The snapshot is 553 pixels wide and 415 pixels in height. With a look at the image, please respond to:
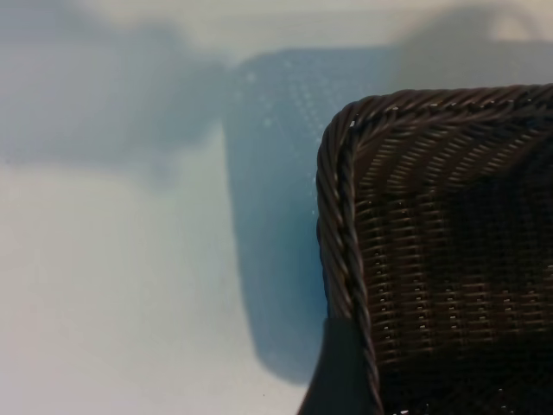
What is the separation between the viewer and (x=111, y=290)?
0.265 metres

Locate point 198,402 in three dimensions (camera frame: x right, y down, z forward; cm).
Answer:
(-5.0, 12.5, 27.1)

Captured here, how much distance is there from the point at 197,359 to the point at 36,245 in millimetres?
115

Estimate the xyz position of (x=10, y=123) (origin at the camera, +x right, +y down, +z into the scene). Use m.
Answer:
(-0.157, -0.042, 0.261)

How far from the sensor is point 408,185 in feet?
1.035

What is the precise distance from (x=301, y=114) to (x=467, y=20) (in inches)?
6.94

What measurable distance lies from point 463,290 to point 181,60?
25.7cm

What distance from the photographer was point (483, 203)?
33.8cm

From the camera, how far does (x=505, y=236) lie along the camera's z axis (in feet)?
1.119

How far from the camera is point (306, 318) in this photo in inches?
11.77

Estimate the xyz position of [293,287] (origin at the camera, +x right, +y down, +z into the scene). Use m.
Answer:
(0.008, 0.061, 0.299)

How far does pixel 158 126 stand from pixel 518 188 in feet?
0.874

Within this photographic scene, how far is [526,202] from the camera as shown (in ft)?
1.130

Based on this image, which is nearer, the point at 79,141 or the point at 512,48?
the point at 79,141

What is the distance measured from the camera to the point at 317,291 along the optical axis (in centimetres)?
30.4

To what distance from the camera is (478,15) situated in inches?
14.97

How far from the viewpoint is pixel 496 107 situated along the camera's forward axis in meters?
0.257

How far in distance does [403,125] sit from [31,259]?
8.73 inches

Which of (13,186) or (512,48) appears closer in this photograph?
(13,186)

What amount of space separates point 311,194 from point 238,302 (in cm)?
8.8
